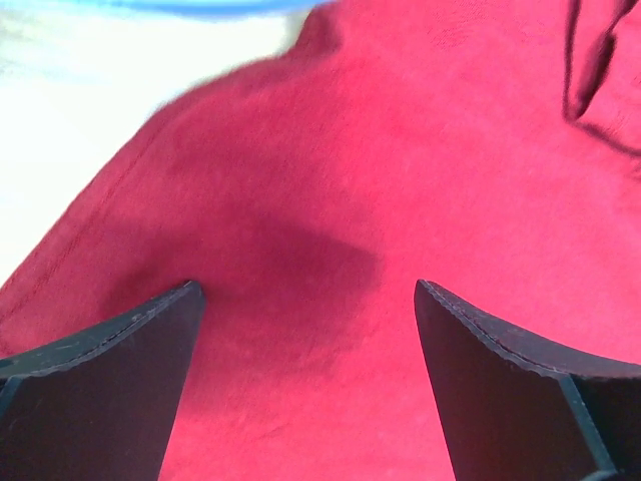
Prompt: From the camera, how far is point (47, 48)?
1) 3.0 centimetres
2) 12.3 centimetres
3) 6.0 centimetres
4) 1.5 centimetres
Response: 2) 12.3 centimetres

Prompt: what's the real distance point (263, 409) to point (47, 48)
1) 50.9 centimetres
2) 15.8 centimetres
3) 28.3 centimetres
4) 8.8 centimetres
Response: 2) 15.8 centimetres

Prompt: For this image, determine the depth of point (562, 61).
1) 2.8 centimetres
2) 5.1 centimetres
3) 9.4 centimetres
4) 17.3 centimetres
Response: 4) 17.3 centimetres

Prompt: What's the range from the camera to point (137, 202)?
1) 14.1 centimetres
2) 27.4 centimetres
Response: 1) 14.1 centimetres

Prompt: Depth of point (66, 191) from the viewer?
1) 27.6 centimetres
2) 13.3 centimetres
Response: 2) 13.3 centimetres

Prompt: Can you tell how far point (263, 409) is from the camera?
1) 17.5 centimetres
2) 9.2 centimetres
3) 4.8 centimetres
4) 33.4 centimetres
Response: 1) 17.5 centimetres

